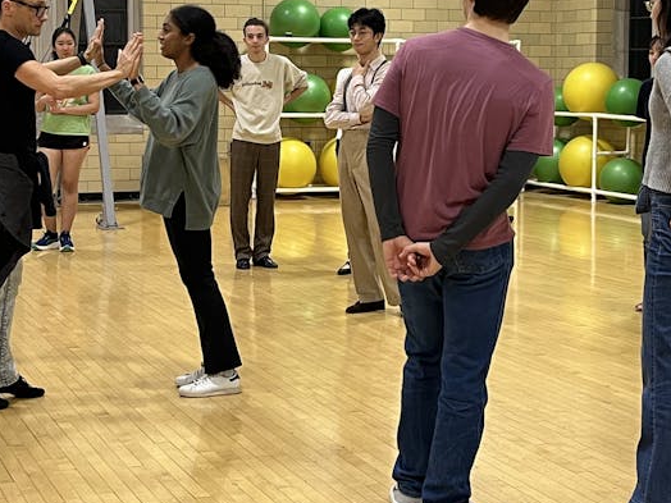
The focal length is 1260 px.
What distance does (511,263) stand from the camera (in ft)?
11.6

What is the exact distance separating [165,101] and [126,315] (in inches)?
91.1

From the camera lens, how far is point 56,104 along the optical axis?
641 cm

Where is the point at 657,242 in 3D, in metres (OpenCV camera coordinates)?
(0.93, -0.03, 3.64)

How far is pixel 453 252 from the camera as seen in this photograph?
3354 millimetres

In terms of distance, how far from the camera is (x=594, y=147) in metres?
12.8

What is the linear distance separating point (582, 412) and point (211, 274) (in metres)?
1.58

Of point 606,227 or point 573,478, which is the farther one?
point 606,227

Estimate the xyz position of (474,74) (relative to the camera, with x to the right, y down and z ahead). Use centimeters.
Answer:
(37, -47, 332)

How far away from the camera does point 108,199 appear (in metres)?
10.5

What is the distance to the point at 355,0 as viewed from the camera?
13444 mm

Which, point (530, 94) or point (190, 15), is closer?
point (530, 94)

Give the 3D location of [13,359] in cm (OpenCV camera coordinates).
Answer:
(-139, 46, 549)

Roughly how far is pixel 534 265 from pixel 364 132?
7.95 ft

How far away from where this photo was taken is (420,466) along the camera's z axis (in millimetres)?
3797

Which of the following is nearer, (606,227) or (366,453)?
(366,453)

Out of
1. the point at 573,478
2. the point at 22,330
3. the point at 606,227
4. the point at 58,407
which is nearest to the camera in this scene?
the point at 573,478

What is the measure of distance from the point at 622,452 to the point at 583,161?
8681mm

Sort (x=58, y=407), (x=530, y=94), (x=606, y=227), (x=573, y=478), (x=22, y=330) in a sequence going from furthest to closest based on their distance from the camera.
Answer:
(x=606, y=227) > (x=22, y=330) > (x=58, y=407) > (x=573, y=478) > (x=530, y=94)

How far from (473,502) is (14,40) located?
242cm

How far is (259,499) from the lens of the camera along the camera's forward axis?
4.02 metres

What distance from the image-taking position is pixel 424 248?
338 centimetres

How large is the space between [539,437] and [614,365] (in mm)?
1261
